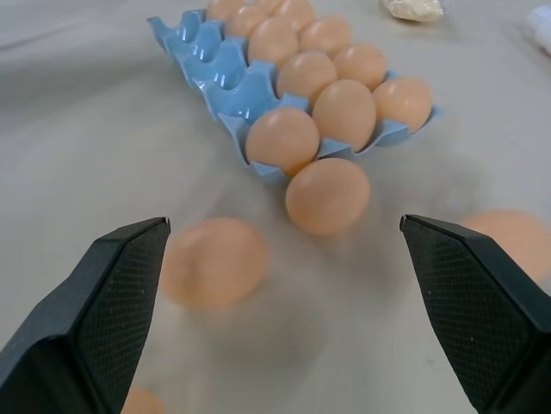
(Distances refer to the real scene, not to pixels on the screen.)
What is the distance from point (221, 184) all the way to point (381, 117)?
0.333 feet

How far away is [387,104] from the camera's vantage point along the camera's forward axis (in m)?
0.200

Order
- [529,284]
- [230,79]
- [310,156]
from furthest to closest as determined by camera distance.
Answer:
[230,79], [310,156], [529,284]

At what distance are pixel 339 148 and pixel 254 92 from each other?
77mm

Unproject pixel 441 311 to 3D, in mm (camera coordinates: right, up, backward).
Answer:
(41, -25, -82)

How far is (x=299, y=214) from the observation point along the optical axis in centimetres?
15.8

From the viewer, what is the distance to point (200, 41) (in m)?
0.257

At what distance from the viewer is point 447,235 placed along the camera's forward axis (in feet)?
0.259

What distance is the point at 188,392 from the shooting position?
123mm

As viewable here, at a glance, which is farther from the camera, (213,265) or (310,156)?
(310,156)

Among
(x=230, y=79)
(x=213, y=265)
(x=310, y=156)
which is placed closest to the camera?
(x=213, y=265)

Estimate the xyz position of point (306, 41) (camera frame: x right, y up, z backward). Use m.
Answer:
(0.026, 0.122, -0.249)

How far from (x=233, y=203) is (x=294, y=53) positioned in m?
0.130

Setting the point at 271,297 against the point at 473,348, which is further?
the point at 271,297

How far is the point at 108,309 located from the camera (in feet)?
0.208

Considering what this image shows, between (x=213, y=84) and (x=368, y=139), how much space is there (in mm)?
113

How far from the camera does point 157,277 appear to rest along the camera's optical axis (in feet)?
0.308

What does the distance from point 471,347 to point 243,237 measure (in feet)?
0.277

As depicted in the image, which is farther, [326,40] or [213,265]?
[326,40]

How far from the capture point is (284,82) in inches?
8.37

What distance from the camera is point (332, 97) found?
0.191 metres

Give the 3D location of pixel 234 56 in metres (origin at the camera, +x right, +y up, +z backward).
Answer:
(-0.026, 0.106, -0.238)

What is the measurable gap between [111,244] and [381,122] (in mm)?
169
